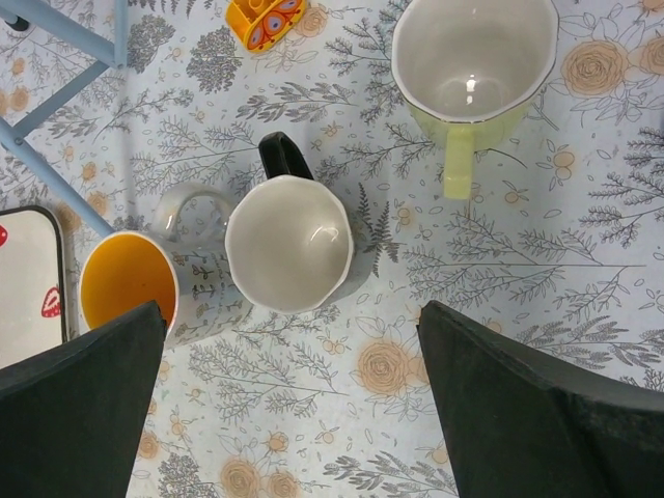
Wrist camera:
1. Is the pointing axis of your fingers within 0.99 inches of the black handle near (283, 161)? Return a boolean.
false
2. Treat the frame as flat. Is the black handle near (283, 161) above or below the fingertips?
above
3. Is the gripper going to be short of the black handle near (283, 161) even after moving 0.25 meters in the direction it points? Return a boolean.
false
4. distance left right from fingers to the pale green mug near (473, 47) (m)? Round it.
right by 0.13 meters
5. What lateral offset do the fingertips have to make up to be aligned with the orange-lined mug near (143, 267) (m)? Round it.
left by 0.12 meters
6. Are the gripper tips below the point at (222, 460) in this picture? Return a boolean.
false
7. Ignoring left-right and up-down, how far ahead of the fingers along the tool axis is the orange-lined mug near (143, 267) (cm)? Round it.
approx. 14 centimeters
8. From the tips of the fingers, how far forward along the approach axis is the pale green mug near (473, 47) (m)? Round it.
approx. 0.24 meters
